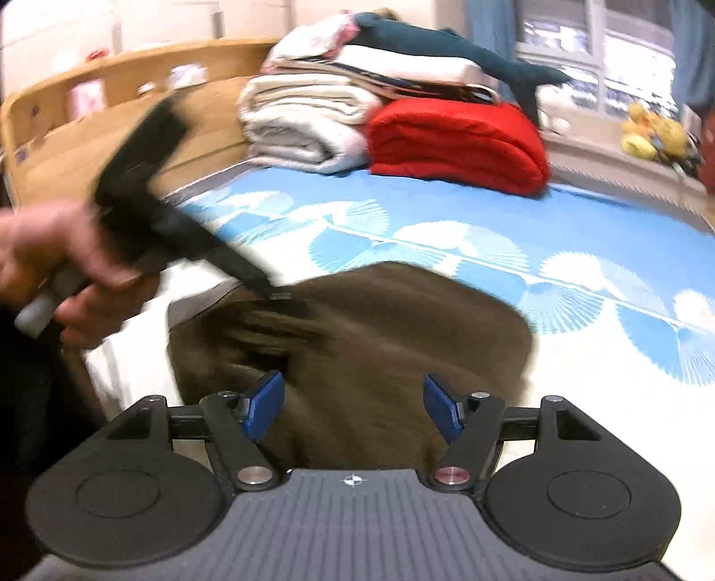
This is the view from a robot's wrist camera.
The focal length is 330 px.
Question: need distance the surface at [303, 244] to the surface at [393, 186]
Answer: ~41.7 centimeters.

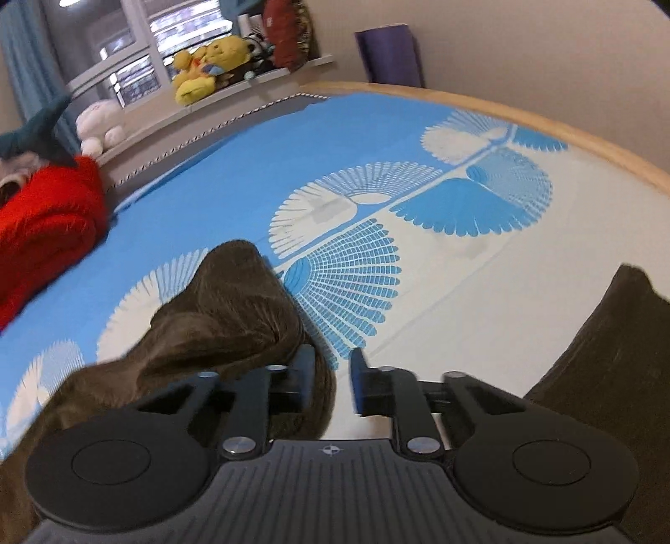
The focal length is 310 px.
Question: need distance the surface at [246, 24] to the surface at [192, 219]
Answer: ~135.5 centimeters.

